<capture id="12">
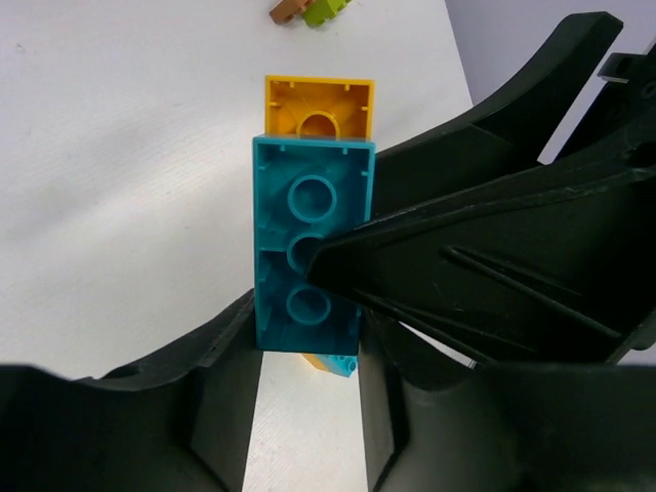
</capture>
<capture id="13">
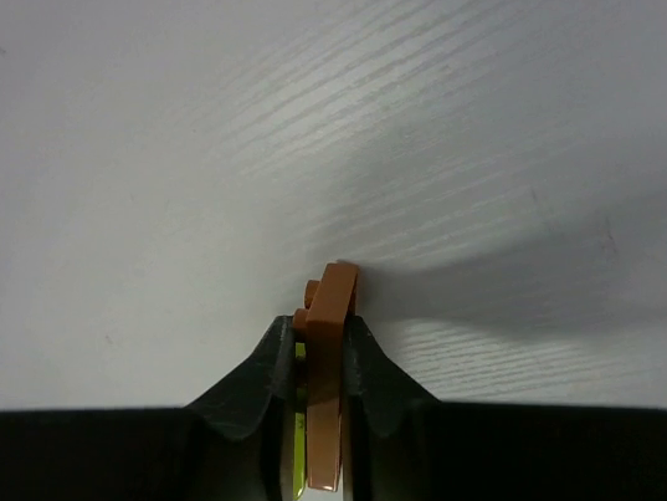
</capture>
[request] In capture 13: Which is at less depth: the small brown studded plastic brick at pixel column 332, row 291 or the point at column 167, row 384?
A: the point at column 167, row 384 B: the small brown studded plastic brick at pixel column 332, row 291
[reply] B
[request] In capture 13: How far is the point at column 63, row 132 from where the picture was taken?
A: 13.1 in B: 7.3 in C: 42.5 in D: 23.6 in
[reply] B
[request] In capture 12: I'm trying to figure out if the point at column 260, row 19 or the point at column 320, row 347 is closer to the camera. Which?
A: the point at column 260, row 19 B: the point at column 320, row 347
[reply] B
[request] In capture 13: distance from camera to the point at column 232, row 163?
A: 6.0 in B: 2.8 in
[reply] A
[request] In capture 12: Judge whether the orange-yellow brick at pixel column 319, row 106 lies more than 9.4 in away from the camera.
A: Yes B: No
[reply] B
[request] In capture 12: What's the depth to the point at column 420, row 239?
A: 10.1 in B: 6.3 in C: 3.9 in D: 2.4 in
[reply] C
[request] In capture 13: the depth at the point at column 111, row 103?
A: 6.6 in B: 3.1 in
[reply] A
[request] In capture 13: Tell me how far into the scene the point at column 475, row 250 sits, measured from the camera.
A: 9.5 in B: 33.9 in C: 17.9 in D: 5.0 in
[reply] D
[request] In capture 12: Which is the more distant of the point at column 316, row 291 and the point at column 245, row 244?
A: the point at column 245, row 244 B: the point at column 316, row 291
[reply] A
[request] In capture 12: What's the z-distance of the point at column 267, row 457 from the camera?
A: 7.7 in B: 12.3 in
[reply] B
